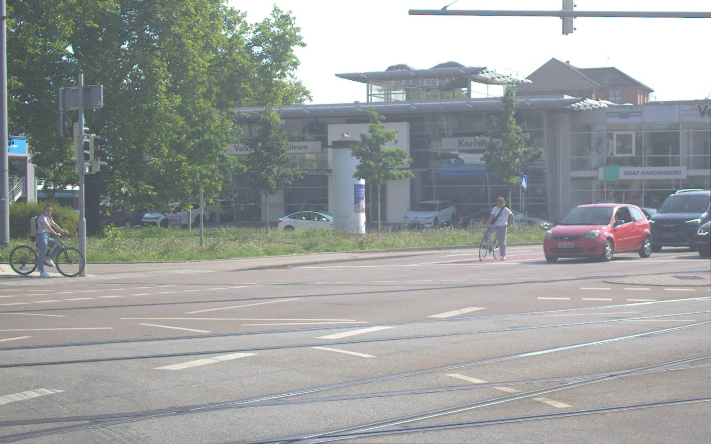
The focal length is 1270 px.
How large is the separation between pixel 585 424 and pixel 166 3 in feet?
160

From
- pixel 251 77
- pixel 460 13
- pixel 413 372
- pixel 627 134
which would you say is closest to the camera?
pixel 413 372

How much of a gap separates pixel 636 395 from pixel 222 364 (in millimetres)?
3841

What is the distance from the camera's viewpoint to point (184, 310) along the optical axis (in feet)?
55.7

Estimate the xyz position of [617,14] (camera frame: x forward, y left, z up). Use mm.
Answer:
(28020, -5843, 4454)

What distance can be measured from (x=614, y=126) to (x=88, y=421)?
228 ft

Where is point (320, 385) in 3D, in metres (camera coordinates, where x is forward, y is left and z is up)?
(10.40, 0.27, -1.37)

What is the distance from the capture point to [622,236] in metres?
31.8

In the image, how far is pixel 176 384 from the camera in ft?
33.7

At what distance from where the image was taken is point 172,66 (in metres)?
49.2

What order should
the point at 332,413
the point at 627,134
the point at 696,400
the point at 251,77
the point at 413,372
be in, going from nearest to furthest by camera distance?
1. the point at 332,413
2. the point at 696,400
3. the point at 413,372
4. the point at 251,77
5. the point at 627,134

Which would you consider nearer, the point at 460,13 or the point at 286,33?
the point at 460,13

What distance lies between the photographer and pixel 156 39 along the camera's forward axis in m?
60.0

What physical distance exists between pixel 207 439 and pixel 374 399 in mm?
1902

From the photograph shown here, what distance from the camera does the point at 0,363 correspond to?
11.8 metres

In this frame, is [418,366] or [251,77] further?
[251,77]

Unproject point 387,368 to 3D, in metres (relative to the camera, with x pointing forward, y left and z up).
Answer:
(11.40, -0.31, -1.35)

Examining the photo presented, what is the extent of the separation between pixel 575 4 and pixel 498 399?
20.6m

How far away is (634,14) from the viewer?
2794 centimetres

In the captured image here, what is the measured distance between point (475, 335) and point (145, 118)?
123 ft

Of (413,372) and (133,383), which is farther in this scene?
(413,372)

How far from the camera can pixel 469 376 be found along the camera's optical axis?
35.4ft

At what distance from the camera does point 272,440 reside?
794 centimetres
